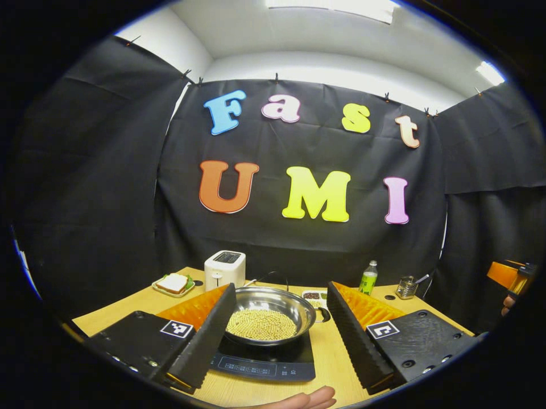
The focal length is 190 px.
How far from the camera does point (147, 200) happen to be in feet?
2.563

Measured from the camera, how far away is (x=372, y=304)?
3.60 inches

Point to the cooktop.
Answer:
(265, 363)

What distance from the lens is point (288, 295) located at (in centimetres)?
46.3

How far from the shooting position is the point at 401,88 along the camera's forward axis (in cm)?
90.9

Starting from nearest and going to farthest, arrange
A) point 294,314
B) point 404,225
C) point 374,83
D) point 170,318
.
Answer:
point 170,318
point 294,314
point 404,225
point 374,83

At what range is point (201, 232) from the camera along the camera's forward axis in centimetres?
87.3

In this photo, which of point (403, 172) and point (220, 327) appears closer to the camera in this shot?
point (220, 327)

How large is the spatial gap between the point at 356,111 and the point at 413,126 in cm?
44.7

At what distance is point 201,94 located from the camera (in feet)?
3.113

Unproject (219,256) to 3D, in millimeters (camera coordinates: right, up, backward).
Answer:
(-211, -227, -658)

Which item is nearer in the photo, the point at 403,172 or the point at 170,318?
the point at 170,318

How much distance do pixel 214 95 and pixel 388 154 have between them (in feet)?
3.827

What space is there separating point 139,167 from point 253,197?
0.643 meters

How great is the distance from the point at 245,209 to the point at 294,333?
0.668 metres

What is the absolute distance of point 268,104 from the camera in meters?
0.930

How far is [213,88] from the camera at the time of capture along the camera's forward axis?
3.115 ft

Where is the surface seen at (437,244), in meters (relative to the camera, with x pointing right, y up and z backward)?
(1.038, -0.289, -0.771)
